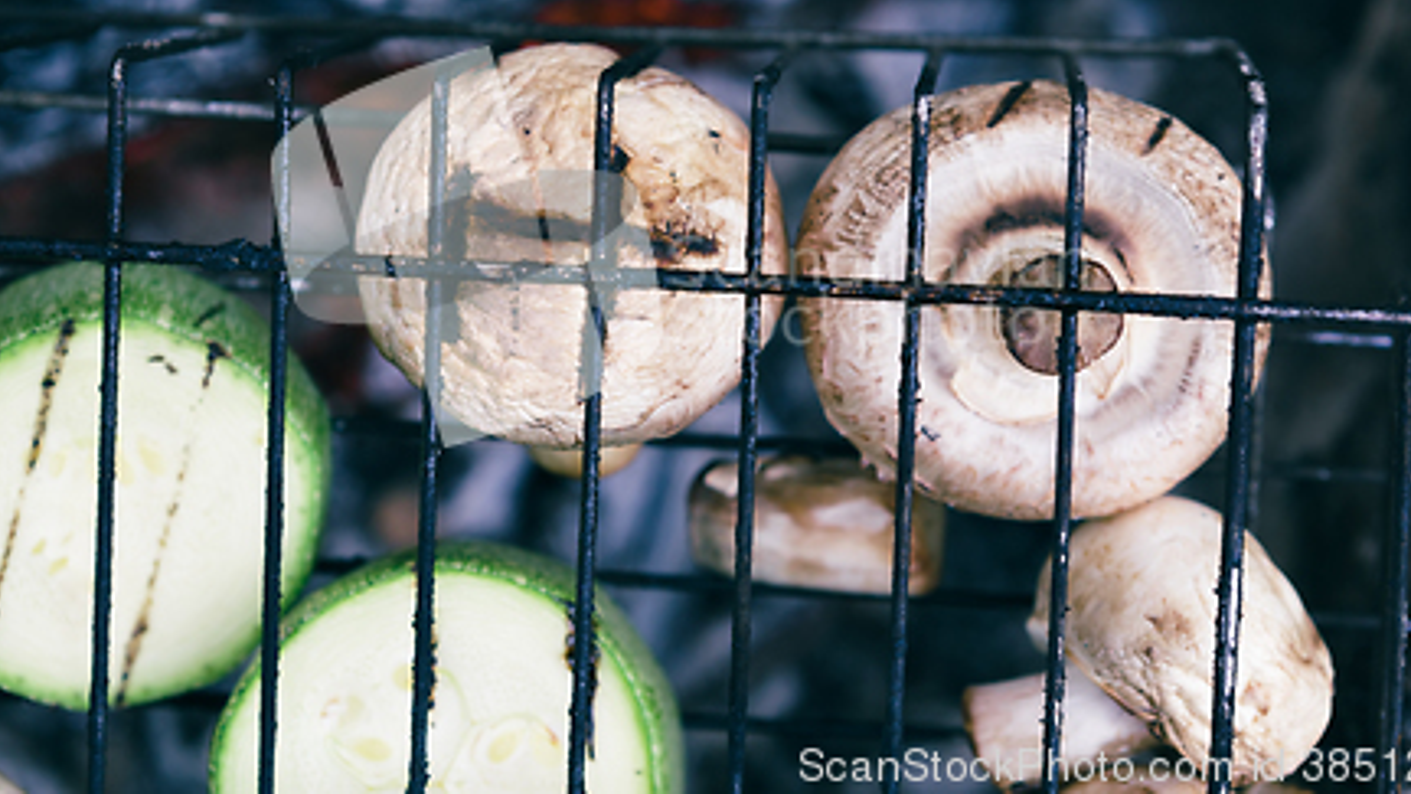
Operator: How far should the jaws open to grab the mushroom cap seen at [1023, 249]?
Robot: 5.1 cm
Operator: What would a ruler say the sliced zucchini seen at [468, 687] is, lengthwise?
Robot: 4.9 cm
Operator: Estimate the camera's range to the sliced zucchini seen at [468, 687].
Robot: 16.4 cm
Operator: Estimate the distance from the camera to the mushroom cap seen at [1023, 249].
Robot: 16.0 cm
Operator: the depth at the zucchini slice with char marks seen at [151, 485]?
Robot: 16.8 cm
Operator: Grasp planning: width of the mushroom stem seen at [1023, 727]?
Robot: 1.3 cm
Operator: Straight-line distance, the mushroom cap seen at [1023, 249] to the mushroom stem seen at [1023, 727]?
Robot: 6.0 cm
